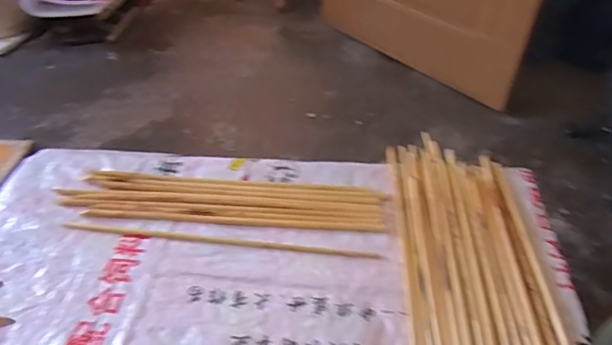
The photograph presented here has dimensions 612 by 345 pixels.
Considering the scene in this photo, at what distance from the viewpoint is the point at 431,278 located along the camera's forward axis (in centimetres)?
56.6

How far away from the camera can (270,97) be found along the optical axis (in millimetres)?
1341

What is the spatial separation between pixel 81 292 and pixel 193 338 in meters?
0.166

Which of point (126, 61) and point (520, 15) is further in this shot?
point (126, 61)

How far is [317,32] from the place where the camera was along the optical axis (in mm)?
1576

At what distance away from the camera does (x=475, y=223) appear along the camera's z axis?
614 millimetres

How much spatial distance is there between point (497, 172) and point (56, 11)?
4.999ft

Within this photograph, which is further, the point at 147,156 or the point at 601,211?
the point at 601,211

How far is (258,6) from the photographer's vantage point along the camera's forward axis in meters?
1.786

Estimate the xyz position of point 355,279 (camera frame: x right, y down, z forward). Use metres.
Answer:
(0.062, 0.136, 0.581)

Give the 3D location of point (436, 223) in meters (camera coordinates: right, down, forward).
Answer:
(0.176, 0.069, 0.619)

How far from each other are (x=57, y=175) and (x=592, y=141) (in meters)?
1.204

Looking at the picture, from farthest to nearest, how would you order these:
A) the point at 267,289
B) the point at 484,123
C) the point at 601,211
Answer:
the point at 484,123
the point at 601,211
the point at 267,289

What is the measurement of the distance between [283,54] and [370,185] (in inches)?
35.04

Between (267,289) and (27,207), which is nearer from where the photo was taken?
(267,289)

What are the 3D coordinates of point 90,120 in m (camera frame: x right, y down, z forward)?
(-0.604, -0.146, 1.281)

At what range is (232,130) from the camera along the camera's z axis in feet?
4.109

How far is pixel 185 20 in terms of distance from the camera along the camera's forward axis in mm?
1738

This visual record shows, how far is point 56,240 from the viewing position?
64.4cm

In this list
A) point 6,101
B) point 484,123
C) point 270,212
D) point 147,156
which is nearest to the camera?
point 270,212

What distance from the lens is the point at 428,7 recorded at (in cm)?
127.2

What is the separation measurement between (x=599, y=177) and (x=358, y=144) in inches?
22.82

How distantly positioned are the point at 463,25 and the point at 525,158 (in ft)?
1.303
